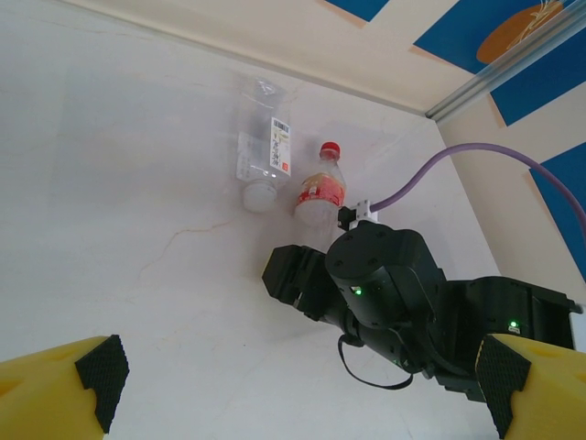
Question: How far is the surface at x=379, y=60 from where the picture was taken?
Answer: About 703 mm

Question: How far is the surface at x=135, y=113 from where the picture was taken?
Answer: About 427 mm

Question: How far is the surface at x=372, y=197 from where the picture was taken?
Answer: About 626 mm

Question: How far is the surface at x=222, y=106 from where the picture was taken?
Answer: About 510 mm

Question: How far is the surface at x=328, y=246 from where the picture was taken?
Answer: About 518 mm

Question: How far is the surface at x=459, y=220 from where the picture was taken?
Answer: About 773 mm

